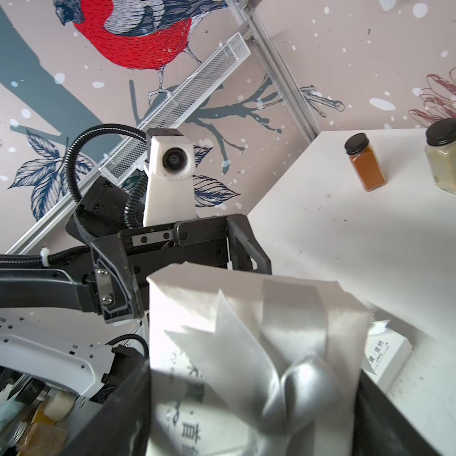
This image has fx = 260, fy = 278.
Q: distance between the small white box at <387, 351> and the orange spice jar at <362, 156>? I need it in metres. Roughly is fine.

0.32

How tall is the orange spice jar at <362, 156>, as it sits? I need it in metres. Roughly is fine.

0.11

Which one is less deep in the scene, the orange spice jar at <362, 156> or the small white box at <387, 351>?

small white box

